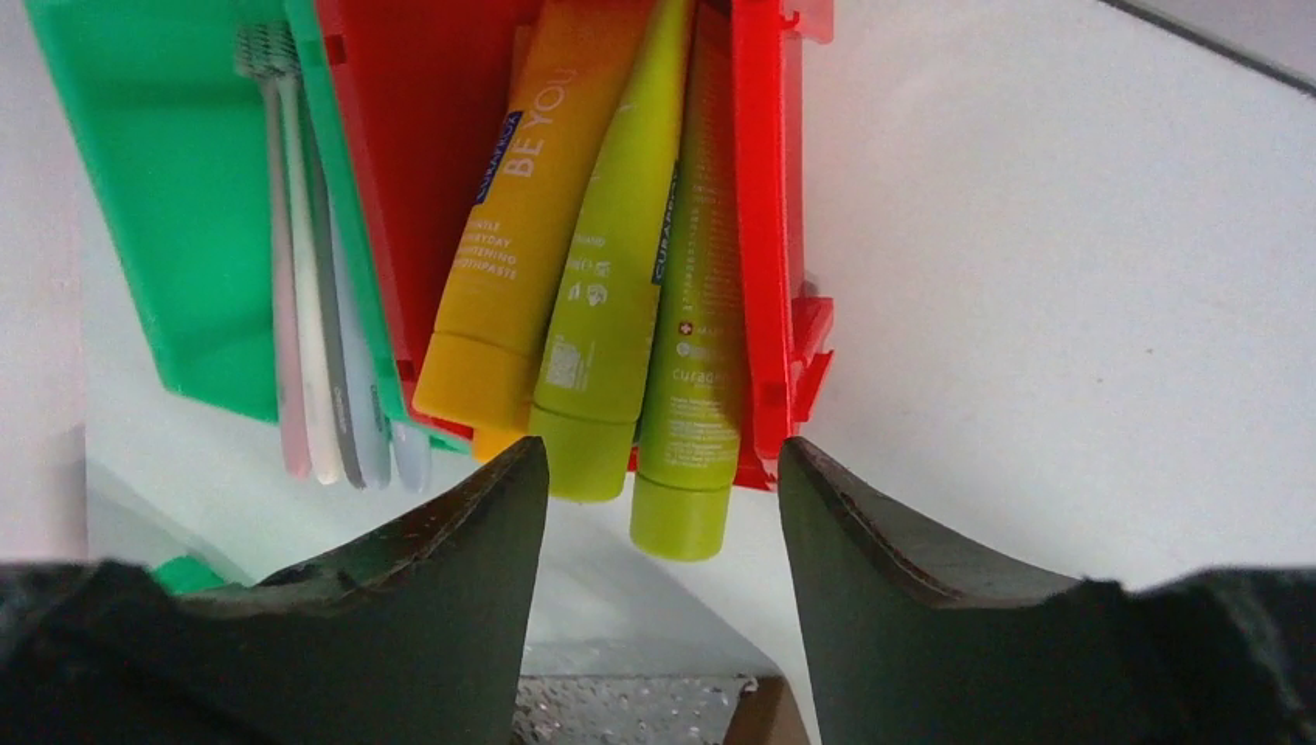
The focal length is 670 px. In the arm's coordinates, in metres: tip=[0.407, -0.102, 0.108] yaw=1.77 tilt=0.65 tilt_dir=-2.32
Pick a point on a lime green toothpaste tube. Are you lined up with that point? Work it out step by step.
Lime green toothpaste tube: at (606, 309)
Spot straight below the gripper: (715, 394)
Error right in the image: about -0.025 m
Error up in the image: about 0.024 m
Image right, in the arm's axes = (cos(yaw), sin(yaw)) = (cos(1.77), sin(1.77)) = (-0.198, 0.980)
Image up, in the arm's axes = (-sin(yaw), cos(yaw)) = (-0.980, -0.198)
Move = error right * image right + error up * image up = -0.025 * (-0.198, 0.980) + 0.024 * (-0.980, -0.198) = (-0.019, -0.029) m
Target = tip + move = (0.407, -0.102) + (-0.019, -0.029) = (0.388, -0.131) m
Distance to move = sqrt((-0.019)^2 + (-0.029)^2) = 0.035 m
Lined up (within 0.02 m)? 0.035 >= 0.02, so no
